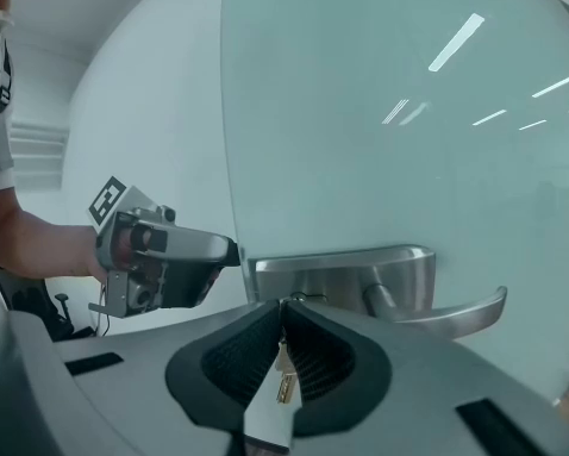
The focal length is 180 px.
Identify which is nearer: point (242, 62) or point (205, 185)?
point (242, 62)

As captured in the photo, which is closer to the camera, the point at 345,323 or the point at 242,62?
the point at 345,323

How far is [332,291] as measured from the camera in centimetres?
15.5

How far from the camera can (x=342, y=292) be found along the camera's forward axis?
0.154 metres

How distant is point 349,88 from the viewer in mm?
136

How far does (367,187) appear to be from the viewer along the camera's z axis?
14.7 centimetres

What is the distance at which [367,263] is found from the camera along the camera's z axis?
0.143m

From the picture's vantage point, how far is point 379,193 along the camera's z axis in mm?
146

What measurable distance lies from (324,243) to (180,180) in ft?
0.952

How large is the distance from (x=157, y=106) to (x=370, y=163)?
1.524ft

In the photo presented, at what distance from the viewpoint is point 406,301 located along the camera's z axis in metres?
0.141

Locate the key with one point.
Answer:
(282, 370)

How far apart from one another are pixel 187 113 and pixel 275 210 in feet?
1.010

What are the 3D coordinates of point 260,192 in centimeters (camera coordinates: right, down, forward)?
(-2.3, -3.4, 16.6)

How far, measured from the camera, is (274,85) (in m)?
0.149

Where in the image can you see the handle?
[455,317]

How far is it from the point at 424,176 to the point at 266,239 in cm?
16.0

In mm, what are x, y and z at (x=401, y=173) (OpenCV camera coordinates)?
(105, -47, 139)

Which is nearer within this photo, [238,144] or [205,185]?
[238,144]

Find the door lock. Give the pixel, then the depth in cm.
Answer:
(332, 269), 14.9 cm
